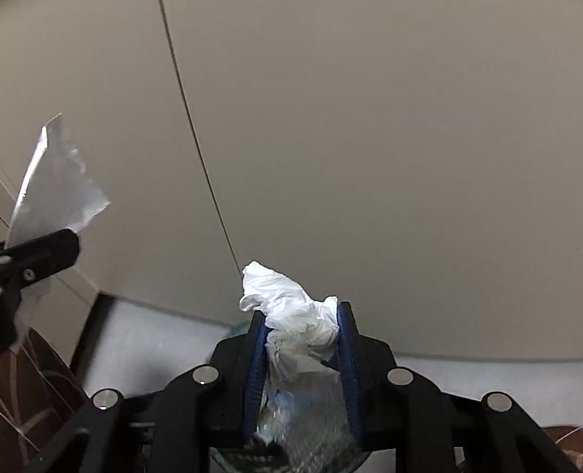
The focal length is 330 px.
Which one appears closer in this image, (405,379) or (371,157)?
(405,379)

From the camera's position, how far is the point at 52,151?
0.12 metres

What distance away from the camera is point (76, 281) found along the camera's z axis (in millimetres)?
630

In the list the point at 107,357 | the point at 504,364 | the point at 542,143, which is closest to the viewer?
the point at 542,143

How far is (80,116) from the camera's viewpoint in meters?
0.25

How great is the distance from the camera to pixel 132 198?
34.7cm

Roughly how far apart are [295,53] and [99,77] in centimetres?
16.4

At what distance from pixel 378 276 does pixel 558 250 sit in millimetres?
209

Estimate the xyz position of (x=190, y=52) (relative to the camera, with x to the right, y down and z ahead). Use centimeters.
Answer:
(-6.8, -12.2, 18.7)

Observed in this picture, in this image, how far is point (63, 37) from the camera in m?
0.18

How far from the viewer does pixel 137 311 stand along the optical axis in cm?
79.6

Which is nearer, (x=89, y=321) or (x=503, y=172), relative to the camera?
(x=503, y=172)

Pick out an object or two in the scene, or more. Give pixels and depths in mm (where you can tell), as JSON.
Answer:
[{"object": "crumpled white tissue", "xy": [293, 307], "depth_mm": 112}, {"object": "brown patterned cloth", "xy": [9, 403]}]

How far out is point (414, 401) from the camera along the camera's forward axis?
0.213 feet

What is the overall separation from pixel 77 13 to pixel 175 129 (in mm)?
132

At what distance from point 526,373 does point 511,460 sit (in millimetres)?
857

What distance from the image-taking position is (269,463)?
0.46 metres

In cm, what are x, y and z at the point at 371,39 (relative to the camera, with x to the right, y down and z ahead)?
(4.4, -11.1, 15.9)
